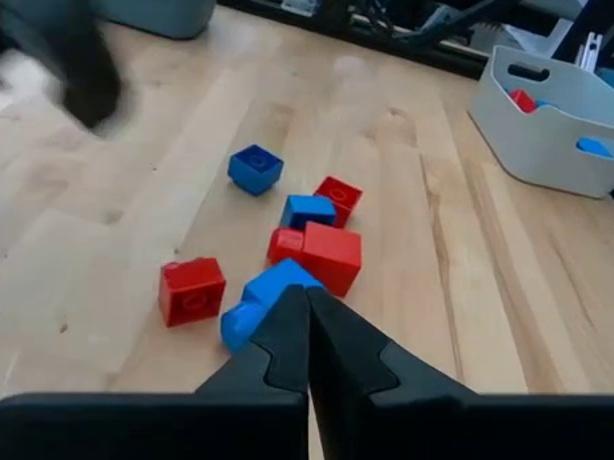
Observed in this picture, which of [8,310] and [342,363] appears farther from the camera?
[8,310]

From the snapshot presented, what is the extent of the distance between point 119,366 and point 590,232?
0.447 metres

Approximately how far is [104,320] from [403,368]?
0.670 ft

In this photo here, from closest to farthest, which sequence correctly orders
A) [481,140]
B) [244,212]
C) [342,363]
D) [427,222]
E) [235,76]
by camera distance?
1. [342,363]
2. [244,212]
3. [427,222]
4. [235,76]
5. [481,140]

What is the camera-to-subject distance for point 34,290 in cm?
22.5

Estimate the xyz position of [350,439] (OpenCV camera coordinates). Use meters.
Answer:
(0.006, 0.032, 0.066)

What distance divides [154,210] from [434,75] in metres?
0.533

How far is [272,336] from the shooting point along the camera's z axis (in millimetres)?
75

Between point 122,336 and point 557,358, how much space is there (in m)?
0.281

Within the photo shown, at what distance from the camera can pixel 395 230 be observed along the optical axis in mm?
363

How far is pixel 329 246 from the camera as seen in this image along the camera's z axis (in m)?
0.277

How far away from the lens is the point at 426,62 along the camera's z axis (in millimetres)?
704

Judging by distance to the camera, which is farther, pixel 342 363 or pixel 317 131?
pixel 317 131

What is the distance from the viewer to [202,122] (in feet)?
1.319

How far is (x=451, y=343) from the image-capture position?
0.946 ft

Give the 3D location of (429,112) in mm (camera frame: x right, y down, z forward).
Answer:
(152, -148, 567)

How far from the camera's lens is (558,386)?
28.8cm

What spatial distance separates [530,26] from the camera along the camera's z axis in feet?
3.400

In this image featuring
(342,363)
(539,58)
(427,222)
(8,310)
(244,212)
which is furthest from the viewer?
(539,58)

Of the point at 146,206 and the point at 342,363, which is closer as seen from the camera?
the point at 342,363

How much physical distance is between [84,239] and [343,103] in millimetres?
353

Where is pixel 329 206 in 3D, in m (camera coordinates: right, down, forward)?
(0.014, -0.017, 0.306)

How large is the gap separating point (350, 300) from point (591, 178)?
0.352 metres
